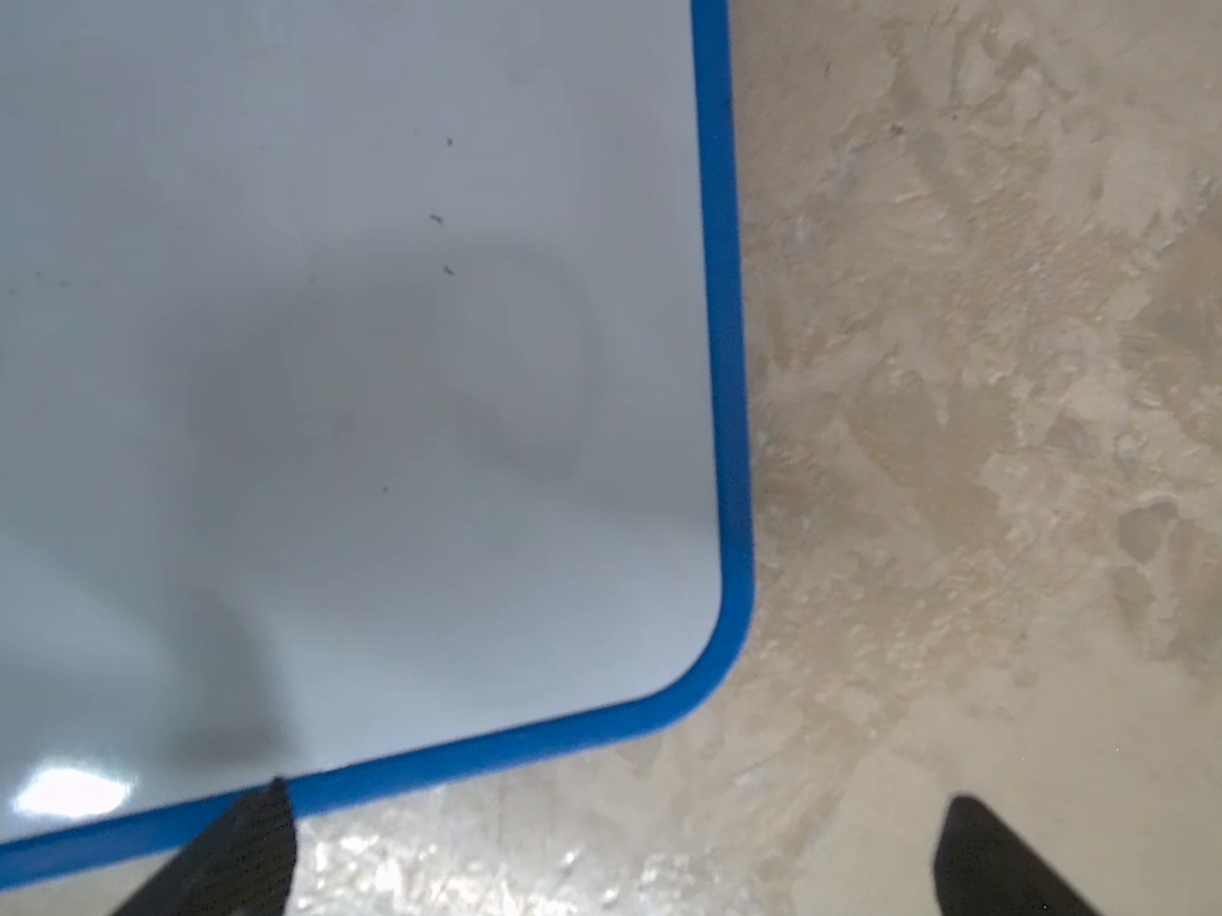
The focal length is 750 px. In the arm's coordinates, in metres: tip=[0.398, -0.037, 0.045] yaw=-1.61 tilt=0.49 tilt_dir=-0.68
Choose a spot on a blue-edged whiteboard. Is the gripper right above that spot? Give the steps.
Blue-edged whiteboard: at (162, 438)
Spot straight below the gripper: (575, 748)
Offset right in the picture ≈ -0.055 m
Offset up in the picture ≈ 0.047 m
Picture right, in the arm's axes = (cos(yaw), sin(yaw)) = (cos(-1.61), sin(-1.61)) = (-0.039, -0.999)
Picture up, in the arm's axes = (-sin(yaw), cos(yaw)) = (0.999, -0.039)
Move = offset right * picture right + offset up * picture up = -0.055 * (-0.039, -0.999) + 0.047 * (0.999, -0.039) = (0.049, 0.053) m
Goal = tip + move = (0.398, -0.037) + (0.049, 0.053) = (0.447, 0.016) m
Length of the move = sqrt(0.049^2 + 0.053^2) = 0.072 m
Lined up (within 0.02 m)? 0.072 >= 0.02, so no
